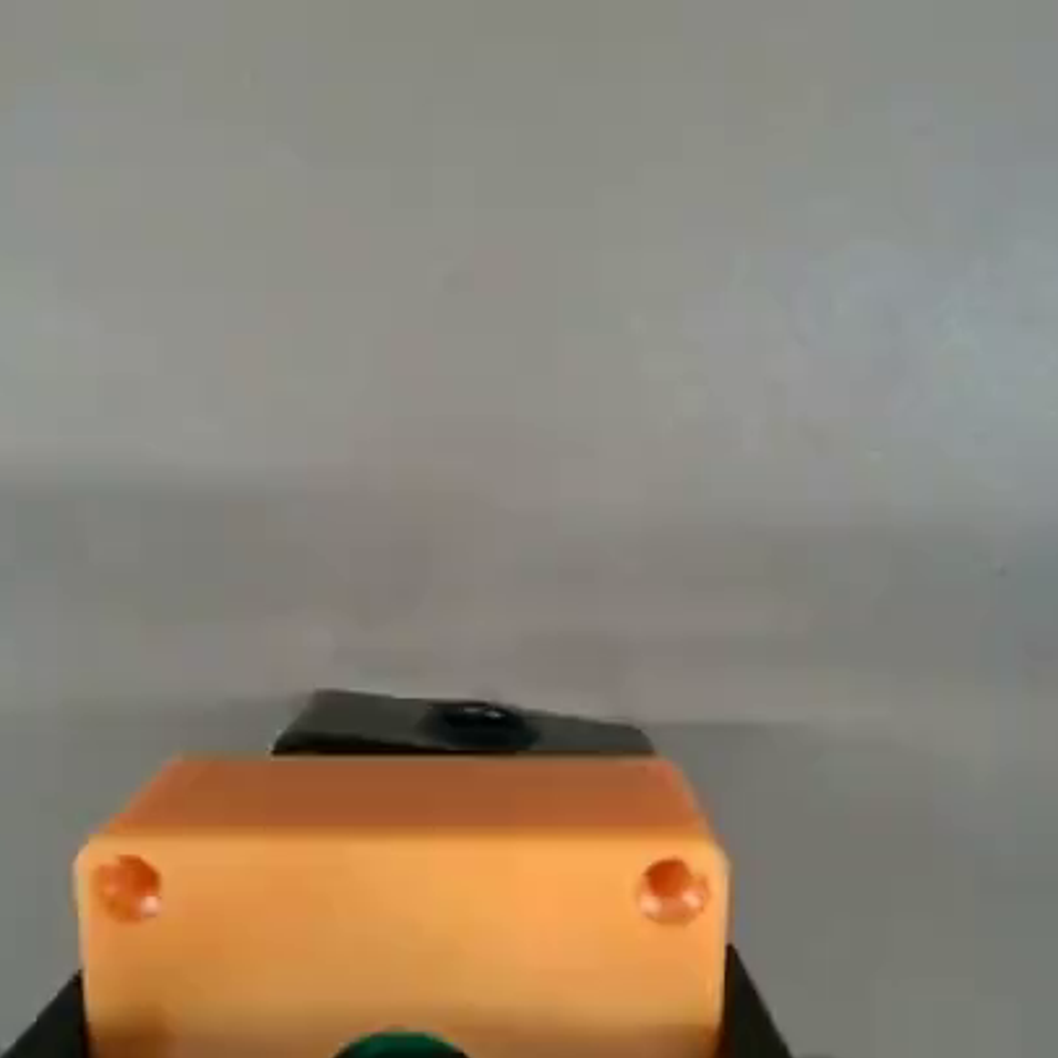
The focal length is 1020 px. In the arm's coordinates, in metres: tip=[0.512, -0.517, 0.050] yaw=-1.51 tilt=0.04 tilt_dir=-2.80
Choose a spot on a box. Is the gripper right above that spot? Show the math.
Box: at (405, 1043)
Spot straight below the gripper: (425, 967)
Offset right in the image ≈ 0.000 m
Offset up in the image ≈ 0.009 m (measured parallel to the ground, though from here the point appears below the landing spot)
Image right, in the arm's axes = (cos(yaw), sin(yaw)) = (cos(-1.51), sin(-1.51)) = (0.061, -0.998)
Image up, in the arm's axes = (-sin(yaw), cos(yaw)) = (0.998, 0.061)
Move = offset right * image right + offset up * image up = 0.000 * (0.061, -0.998) + 0.009 * (0.998, 0.061) = (0.009, 0.001) m
New position = tip + move = (0.512, -0.517) + (0.009, 0.001) = (0.521, -0.516) m
Length of the move = sqrt(0.009^2 + 0.001^2) = 0.009 m
Lined up (within 0.02 m)? 0.009 < 0.02, so yes
